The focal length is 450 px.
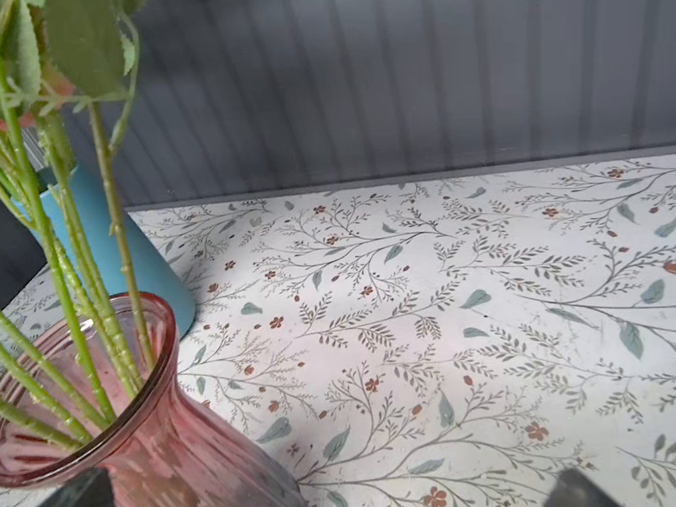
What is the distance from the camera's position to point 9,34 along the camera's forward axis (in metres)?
0.190

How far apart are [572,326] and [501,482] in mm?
147

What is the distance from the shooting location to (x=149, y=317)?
23.3cm

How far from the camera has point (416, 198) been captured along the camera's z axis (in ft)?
1.951

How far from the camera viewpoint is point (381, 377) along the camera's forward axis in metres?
0.418

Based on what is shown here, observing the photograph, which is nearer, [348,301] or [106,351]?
[106,351]

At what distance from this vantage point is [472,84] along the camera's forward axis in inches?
22.18

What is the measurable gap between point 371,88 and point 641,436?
46.5cm

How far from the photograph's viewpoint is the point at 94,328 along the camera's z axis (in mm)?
241

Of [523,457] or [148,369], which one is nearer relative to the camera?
[148,369]

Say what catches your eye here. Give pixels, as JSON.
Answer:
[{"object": "pink glass vase", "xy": [186, 492]}]

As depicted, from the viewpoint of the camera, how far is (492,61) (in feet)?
1.770

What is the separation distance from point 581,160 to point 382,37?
0.937 ft

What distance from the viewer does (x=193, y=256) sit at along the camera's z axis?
65.5 centimetres

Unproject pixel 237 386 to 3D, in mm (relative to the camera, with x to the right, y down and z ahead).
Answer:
(-104, 127, 461)

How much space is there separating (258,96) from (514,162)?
377 millimetres

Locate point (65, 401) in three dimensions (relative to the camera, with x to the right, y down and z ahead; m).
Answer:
(-0.147, 0.074, 0.240)
